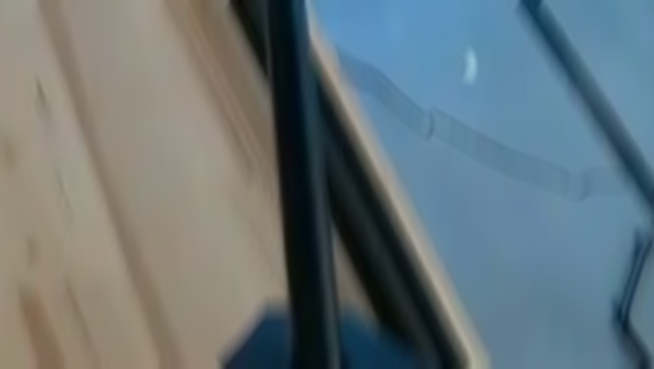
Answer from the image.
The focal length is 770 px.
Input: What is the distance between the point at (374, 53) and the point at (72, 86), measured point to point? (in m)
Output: Approximately 1.368 meters.
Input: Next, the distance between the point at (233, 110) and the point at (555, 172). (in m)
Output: Approximately 1.424 meters.
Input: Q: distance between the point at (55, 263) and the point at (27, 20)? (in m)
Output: Approximately 0.122 meters.
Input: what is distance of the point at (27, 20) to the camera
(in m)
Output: Approximately 0.341 meters.
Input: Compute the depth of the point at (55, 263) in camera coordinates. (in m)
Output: Approximately 0.290 meters.
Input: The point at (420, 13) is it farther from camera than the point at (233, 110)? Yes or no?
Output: Yes.
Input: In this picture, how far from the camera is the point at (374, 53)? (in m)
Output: Approximately 1.664 meters.
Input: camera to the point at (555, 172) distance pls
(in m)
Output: Approximately 1.687 meters.
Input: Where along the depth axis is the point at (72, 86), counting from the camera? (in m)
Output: Approximately 0.333 meters.
